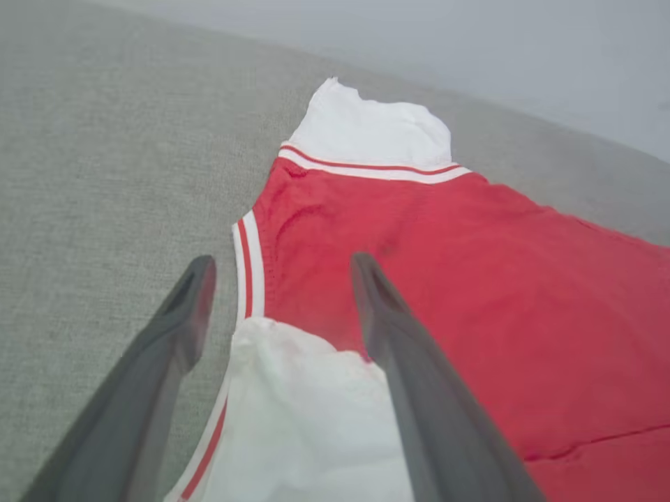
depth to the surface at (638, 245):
34.9 centimeters
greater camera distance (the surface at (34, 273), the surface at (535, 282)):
The surface at (535, 282)
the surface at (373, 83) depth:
36.2 centimeters
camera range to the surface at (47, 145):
19.5 centimeters
